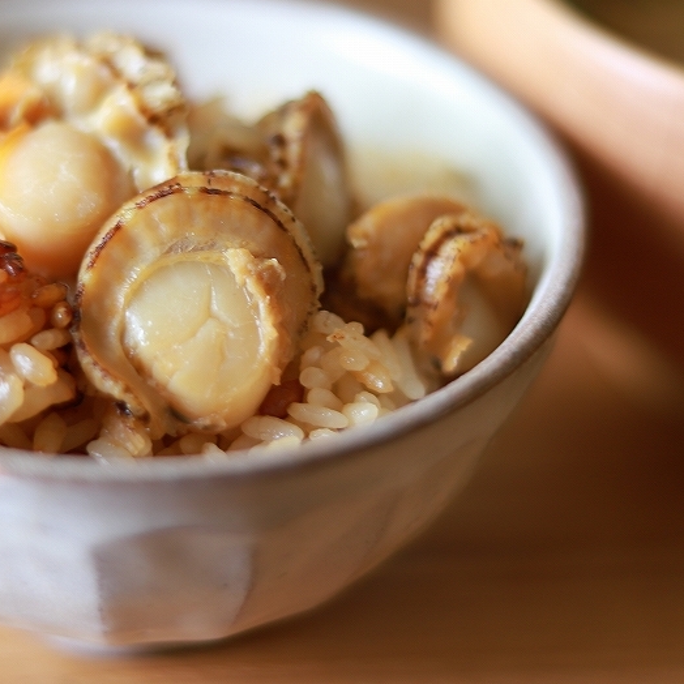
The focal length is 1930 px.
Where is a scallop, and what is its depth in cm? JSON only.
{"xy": [193, 302], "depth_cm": 25.3}
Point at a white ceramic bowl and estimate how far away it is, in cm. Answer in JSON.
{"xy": [148, 507], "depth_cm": 23.3}
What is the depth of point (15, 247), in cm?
26.3
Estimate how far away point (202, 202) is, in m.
0.256
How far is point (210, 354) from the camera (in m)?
0.251
